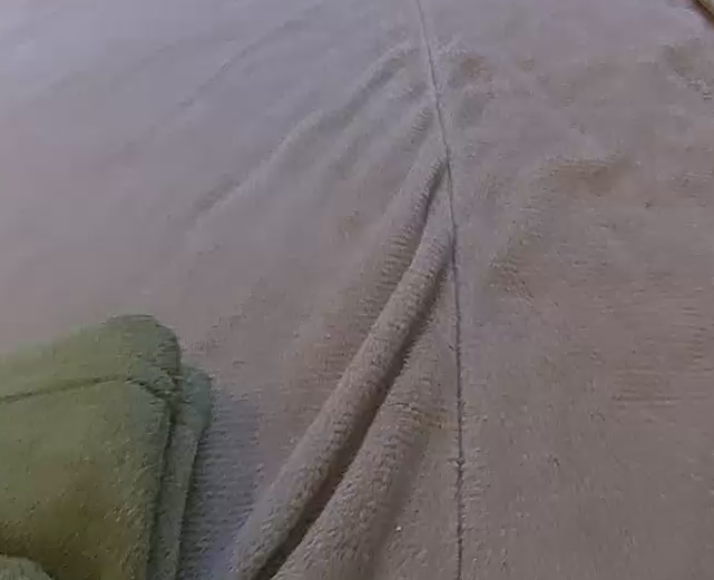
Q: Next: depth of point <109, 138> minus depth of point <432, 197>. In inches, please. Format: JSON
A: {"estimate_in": 1.7}
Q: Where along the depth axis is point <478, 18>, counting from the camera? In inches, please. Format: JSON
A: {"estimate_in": 10.8}
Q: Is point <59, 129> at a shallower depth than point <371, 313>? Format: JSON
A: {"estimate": false}
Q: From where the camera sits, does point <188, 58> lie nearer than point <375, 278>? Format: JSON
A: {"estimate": false}
